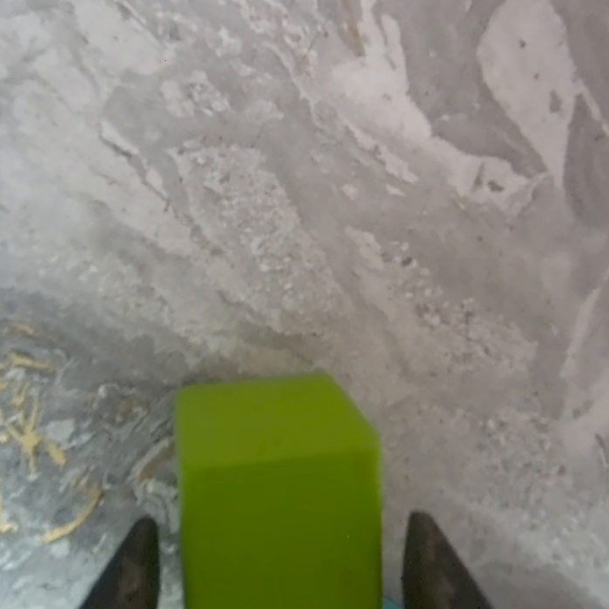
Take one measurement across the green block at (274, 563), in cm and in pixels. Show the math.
True size ≈ 2.7 cm
Endpoints: (182, 567), (381, 560)
Size in the image = √((381 - 182)² + (567 - 560)²) = 199 px
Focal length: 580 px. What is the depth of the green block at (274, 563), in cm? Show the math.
Depth = focal length × true size / size in the image = 580 × 2.7 / 199 = 7.9 cm
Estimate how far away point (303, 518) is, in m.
0.079
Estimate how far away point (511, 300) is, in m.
0.119
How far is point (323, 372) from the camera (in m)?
0.113
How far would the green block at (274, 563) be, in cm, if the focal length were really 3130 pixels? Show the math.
Depth = focal length × true size / size in the image = 3130 × 2.7 / 199 = 42.5 cm
